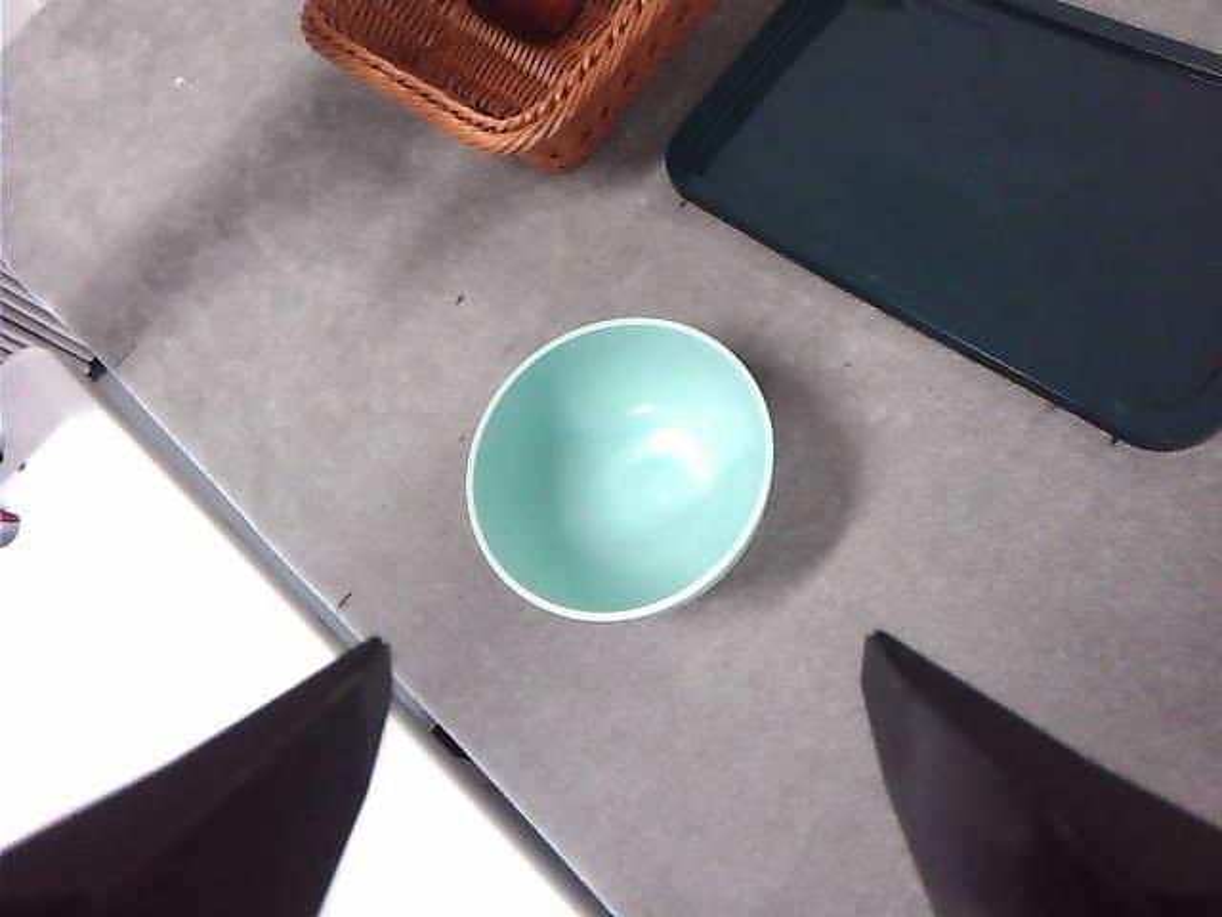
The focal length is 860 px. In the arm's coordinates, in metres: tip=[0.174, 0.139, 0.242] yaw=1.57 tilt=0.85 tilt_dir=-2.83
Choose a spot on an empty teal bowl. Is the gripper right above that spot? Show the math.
Empty teal bowl: at (621, 469)
Where the gripper would land: (822, 777)
Gap right in the picture ~ -0.075 m
Gap up in the picture ~ 0.129 m
Picture right, in the arm's axes = (cos(yaw), sin(yaw)) = (cos(1.57), sin(1.57)) = (0.001, 1.000)
Picture up, in the arm's axes = (-sin(yaw), cos(yaw)) = (-1.000, 0.001)
Move = gap right * picture right + gap up * picture up = -0.075 * (0.001, 1.000) + 0.129 * (-1.000, 0.001) = (-0.129, -0.075) m
Goal = tip + move = (0.174, 0.139) + (-0.129, -0.075) = (0.045, 0.064) m
Length of the move = sqrt((-0.129)**2 + (-0.075)**2) = 0.149 m
Lined up (within 0.02 m)? 0.149 >= 0.02, so no
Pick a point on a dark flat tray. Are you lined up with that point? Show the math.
Dark flat tray: at (974, 191)
Where the gripper would land: (822, 777)
Gap right in the picture ~ 0.086 m
Gap up in the picture ~ 0.234 m
Picture right, in the arm's axes = (cos(yaw), sin(yaw)) = (cos(1.57), sin(1.57)) = (0.001, 1.000)
Picture up, in the arm's axes = (-sin(yaw), cos(yaw)) = (-1.000, 0.001)
Move = gap right * picture right + gap up * picture up = 0.086 * (0.001, 1.000) + 0.234 * (-1.000, 0.001) = (-0.234, 0.086) m
Goal = tip + move = (0.174, 0.139) + (-0.234, 0.086) = (-0.060, 0.225) m
Length of the move = sqrt((-0.234)**2 + 0.086**2) = 0.249 m
Lined up (within 0.02 m)? 0.249 >= 0.02, so no
